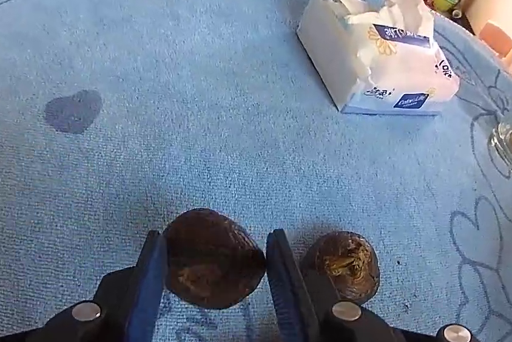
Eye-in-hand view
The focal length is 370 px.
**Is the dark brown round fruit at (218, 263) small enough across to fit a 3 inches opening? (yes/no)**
Yes

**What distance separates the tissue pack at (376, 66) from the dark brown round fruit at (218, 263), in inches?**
7.3 inches

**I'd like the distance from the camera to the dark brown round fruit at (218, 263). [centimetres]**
11.8 centimetres

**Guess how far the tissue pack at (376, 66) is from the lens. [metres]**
0.237 metres

